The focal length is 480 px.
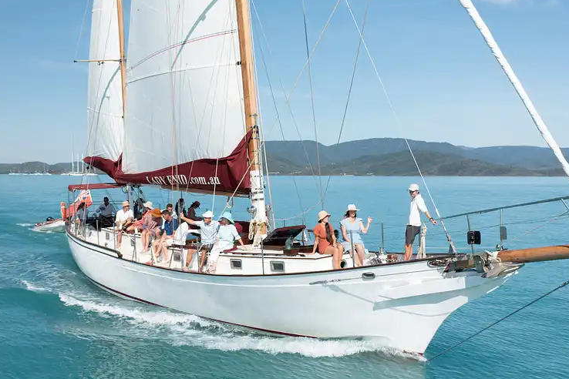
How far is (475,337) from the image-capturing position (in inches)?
545

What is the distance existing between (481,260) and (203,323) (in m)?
7.53

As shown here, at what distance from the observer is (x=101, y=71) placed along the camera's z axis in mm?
23323

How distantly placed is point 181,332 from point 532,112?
987 cm

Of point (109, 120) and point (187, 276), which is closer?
point (187, 276)

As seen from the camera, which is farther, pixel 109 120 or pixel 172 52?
pixel 109 120

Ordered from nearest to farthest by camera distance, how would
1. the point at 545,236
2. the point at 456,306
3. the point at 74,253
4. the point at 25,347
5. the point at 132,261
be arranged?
1. the point at 456,306
2. the point at 25,347
3. the point at 132,261
4. the point at 74,253
5. the point at 545,236

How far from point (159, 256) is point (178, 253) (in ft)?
2.76

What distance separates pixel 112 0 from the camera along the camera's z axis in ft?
75.5

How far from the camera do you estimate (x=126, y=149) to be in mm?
18595

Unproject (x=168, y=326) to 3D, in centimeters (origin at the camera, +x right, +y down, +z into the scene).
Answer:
(-321, 377, 1333)

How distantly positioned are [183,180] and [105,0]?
42.8 ft

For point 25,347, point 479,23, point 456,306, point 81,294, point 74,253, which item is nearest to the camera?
point 479,23

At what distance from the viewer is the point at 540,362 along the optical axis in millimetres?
12103

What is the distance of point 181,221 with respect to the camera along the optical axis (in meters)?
14.4

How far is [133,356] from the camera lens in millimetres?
11595

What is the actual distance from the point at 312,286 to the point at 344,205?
4601 cm

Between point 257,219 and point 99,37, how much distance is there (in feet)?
50.7

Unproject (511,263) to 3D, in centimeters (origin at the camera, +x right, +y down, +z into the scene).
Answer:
(419, 135, 895)

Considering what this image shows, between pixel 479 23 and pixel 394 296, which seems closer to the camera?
pixel 479 23

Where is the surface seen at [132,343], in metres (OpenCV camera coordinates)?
(-3.87, 3.93, 12.34)

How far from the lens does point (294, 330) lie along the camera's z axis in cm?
1153

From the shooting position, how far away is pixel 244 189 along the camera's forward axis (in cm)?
1407
